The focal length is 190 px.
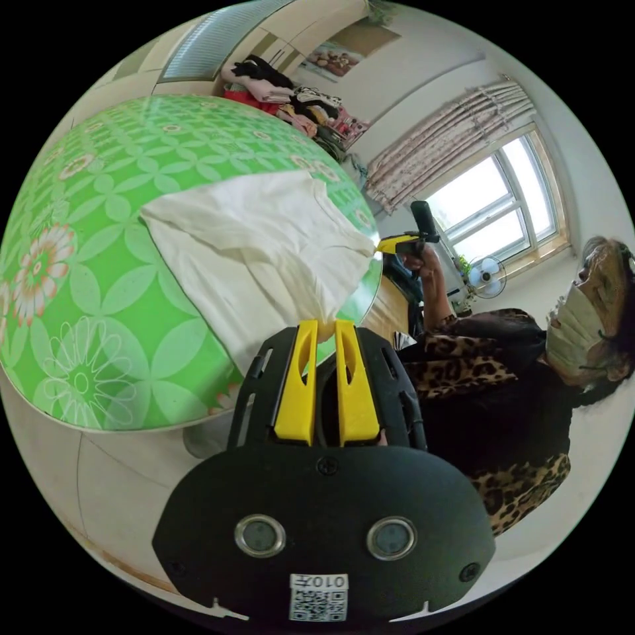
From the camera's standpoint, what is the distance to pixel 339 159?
131.2 cm

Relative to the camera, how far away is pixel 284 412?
0.225 ft

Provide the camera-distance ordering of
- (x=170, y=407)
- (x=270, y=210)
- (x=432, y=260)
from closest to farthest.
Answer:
(x=170, y=407), (x=270, y=210), (x=432, y=260)

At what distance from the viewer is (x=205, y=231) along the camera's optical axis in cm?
17.5

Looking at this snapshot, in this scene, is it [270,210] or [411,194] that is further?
[411,194]

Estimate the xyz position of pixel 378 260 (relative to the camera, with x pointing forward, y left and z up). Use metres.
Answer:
(0.467, -0.158, 0.169)

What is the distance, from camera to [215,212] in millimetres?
178

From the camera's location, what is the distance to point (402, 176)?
1415 mm

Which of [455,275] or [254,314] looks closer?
[254,314]

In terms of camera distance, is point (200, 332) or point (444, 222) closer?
point (200, 332)

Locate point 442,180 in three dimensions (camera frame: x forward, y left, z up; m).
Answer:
(1.430, -1.384, 1.603)

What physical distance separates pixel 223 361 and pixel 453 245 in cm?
316.2

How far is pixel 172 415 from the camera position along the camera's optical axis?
117 millimetres

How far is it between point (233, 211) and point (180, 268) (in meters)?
0.108

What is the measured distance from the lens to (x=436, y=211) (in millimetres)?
1980

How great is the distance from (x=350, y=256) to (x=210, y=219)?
25.6cm

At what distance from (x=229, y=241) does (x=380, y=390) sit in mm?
209

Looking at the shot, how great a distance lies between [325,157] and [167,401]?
3.004 ft

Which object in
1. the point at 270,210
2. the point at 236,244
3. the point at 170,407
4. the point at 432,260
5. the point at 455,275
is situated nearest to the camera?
the point at 170,407

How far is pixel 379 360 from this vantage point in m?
0.089

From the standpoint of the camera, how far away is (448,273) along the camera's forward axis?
7.852 ft

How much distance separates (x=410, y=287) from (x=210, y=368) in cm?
143.7

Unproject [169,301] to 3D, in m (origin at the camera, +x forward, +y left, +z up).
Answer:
(0.144, 0.144, 0.021)
